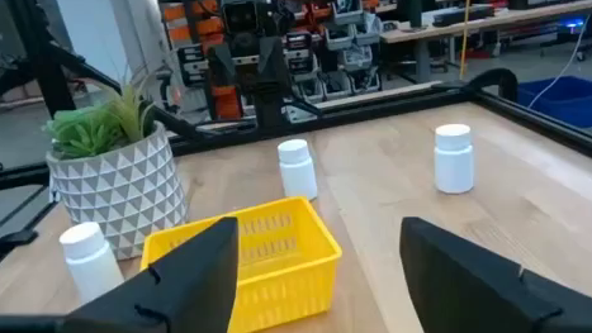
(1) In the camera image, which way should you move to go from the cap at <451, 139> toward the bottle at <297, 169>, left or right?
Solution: left
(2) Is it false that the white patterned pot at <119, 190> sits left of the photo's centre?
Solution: no
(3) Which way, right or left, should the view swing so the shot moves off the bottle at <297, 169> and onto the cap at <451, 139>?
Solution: right
